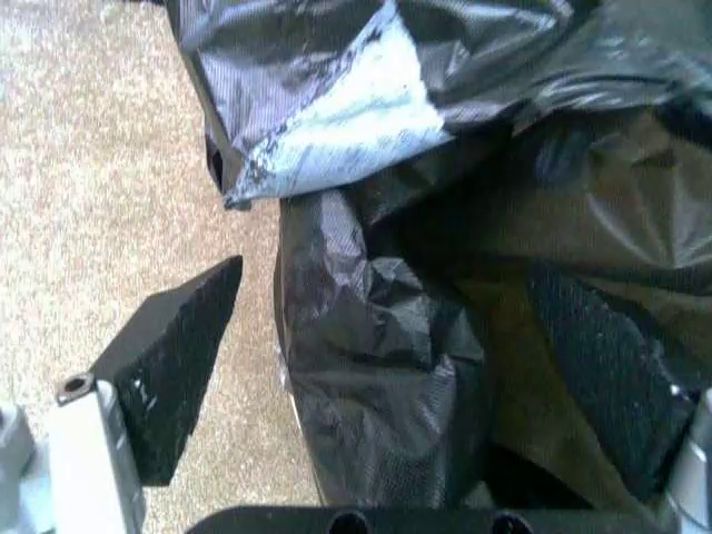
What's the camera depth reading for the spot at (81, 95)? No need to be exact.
Seen from the camera, the spot at (81, 95) lies at a depth of 37 cm.
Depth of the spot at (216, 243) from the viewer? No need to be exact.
The picture puts the spot at (216, 243) at a depth of 39 cm.
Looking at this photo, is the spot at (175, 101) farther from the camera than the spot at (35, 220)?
yes
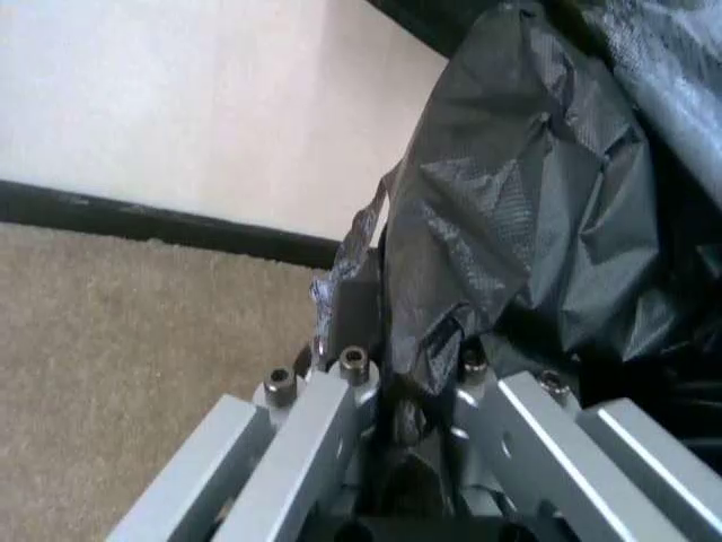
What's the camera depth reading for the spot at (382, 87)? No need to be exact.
Seen from the camera, the spot at (382, 87) lies at a depth of 42 cm.
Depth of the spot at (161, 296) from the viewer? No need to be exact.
The picture puts the spot at (161, 296) at a depth of 49 cm.
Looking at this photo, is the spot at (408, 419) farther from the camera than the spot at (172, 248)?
no
